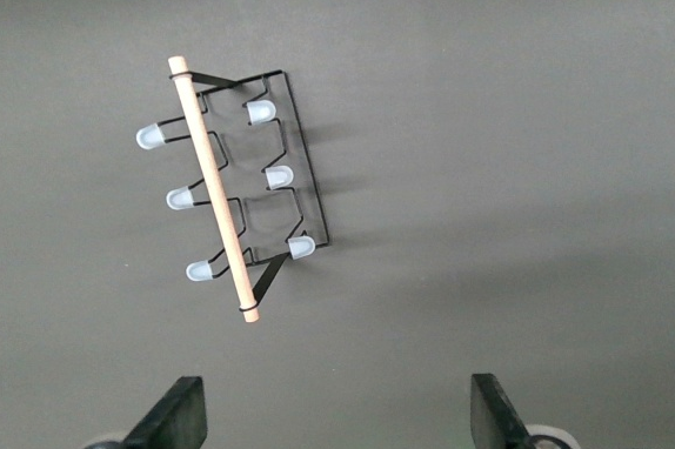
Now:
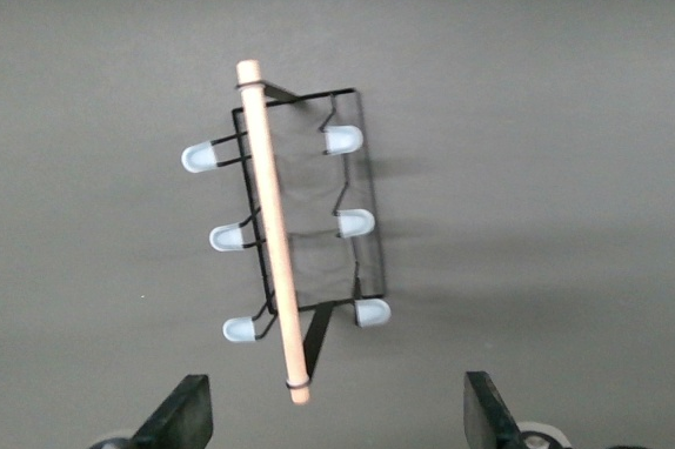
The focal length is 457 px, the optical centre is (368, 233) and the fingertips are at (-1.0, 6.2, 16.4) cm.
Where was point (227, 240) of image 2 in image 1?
[181, 200]
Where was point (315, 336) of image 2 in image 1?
[267, 277]
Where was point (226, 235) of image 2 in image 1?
[179, 197]
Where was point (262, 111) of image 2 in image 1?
[193, 96]
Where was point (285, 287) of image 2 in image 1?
[228, 231]
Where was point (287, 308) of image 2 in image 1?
[231, 247]
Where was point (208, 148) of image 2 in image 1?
[156, 129]
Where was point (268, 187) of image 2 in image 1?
[202, 154]
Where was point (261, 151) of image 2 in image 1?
[195, 128]
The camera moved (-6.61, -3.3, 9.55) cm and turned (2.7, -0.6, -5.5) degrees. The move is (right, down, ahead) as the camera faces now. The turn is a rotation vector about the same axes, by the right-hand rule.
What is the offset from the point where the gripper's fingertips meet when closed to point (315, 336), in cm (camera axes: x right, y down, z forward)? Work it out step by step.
Match in image 1: (267, 277)
Lens distortion: small
Corrected for the turn = (267, 277) rotated by (-2.7, 0.6, 5.5) degrees = (267, 289)
Shift in x = 267 − 315 = -48 px
Pixels from centre = 267 − 368 = -101 px
Depth = (focal length × move right − pixels from centre × move ahead) / shift = (457 × (-6.61) − (-101) × 9.55) / (-48) = (-3020.77 − (-964.55)) / (-48) = -2056.22 / (-48) = 42.8 cm
Right of the camera ≈ -4.9 cm
Down from the camera ≈ 9.8 cm
Offset = (right, down, depth) − fingertips = (-4.9, 9.8, 42.8) − (-1.0, 6.2, 16.4) = (-3.9, 3.6, 26.4) cm
Between the fingers? no
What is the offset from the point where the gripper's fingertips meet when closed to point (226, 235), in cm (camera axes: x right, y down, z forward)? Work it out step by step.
Match in image 1: (179, 197)
Lens distortion: small
Corrected for the turn = (179, 197) rotated by (-2.7, 0.6, 5.5) degrees = (188, 201)
Shift in x = 188 − 226 = -38 px
Pixels from centre = 188 − 368 = -180 px
Depth = (focal length × move right − pixels from centre × move ahead) / shift = (457 × (-6.61) − (-180) × 9.55) / (-38) = (-3020.77 − (-1719)) / (-38) = -1301.77 / (-38) = 34.3 cm
Right of the camera = (x − centre x) × depth / focal length = (226 − 368) × 34.3 / 457 = -10.7 cm
Down from the camera = (y − centre y) × depth / focal length = (235 − 233) × 34.3 / 457 = 0.2 cm
Offset = (right, down, depth) − fingertips = (-10.7, 0.2, 34.3) − (-1.0, 6.2, 16.4) = (-9.7, -6.0, 17.9) cm
Between the fingers? no
